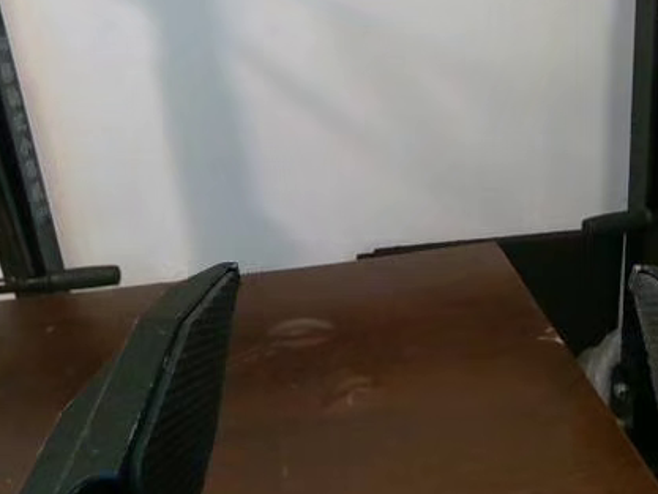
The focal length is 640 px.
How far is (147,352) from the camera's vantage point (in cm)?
8.5

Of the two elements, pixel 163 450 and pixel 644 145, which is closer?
pixel 163 450

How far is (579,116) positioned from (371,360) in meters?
0.66

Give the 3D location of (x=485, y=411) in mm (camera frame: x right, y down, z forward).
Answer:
(87, 91, 358)

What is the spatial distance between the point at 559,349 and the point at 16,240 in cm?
65.5

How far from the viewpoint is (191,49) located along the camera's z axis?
0.87 meters

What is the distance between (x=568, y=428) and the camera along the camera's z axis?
335 millimetres

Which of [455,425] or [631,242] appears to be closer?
[455,425]

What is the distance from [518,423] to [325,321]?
175 mm

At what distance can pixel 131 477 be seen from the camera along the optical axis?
2.80 inches

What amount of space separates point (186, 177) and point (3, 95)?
26.9 centimetres

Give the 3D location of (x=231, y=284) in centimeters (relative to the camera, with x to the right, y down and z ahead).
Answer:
(-1.6, 0.6, 10.6)

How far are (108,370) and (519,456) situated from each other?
0.28 meters

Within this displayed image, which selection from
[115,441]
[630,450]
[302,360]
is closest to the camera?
[115,441]

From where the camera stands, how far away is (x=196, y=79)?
0.89 metres

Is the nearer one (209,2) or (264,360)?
(264,360)

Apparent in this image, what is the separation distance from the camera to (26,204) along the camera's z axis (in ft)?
2.61

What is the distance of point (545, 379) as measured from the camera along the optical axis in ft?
1.24

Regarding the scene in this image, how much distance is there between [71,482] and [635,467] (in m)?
0.30

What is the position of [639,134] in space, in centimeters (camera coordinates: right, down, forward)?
(39.6, -14.2, 78.4)

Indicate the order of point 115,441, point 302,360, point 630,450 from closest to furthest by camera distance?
point 115,441 < point 630,450 < point 302,360

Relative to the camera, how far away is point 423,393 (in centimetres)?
38.0

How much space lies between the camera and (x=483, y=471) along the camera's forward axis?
1.031 ft
